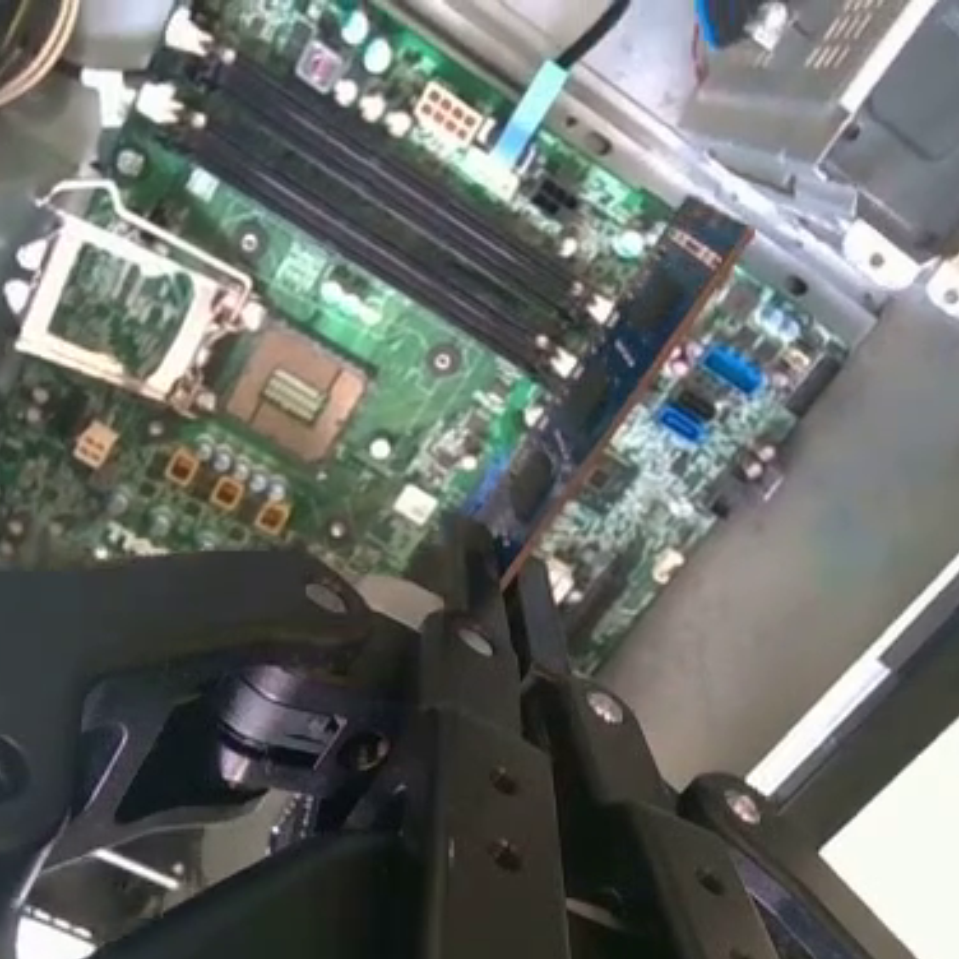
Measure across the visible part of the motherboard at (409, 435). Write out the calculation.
True span: about 24.7 cm
Edges: (57, 222), (661, 588)
Span in pixels = sqrt((661 - 57)^2 + (588 - 222)^2) = 706 px
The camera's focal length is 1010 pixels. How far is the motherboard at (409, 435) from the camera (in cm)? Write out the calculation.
Depth = focal length * true span / span in pixels = 1010 * 24.7 / 706 = 35.3 cm
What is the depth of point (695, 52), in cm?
31.8
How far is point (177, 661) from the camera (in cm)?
9.2
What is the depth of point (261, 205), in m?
0.328
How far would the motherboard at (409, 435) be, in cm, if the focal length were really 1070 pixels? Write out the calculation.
Depth = focal length * true span / span in pixels = 1070 * 24.7 / 706 = 37.4 cm
